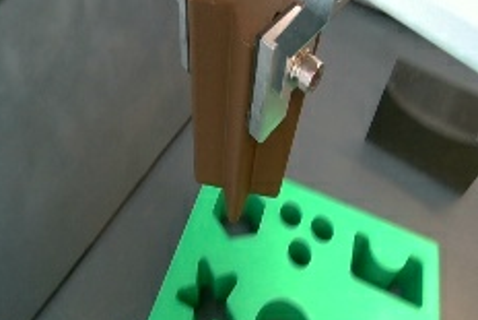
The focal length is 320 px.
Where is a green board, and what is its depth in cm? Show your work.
Pixel: (355, 294)
Edges: (157, 297), (437, 297)
Apparent size = 437 - 157 = 280 px
True size ≈ 24.7 cm
Depth = focal length · true size / apparent size = 320 · 24.7 / 280 = 28.2 cm
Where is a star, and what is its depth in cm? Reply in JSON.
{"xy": [209, 296], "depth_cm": 33.3}
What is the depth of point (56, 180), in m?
0.350
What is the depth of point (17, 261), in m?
0.324
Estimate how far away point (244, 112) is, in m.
0.137
